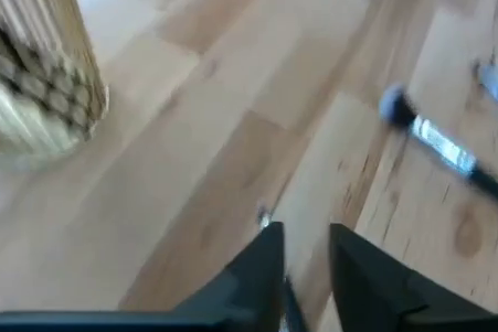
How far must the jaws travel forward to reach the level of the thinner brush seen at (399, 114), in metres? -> 0.136 metres.
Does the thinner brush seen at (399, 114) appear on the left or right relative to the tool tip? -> Right.
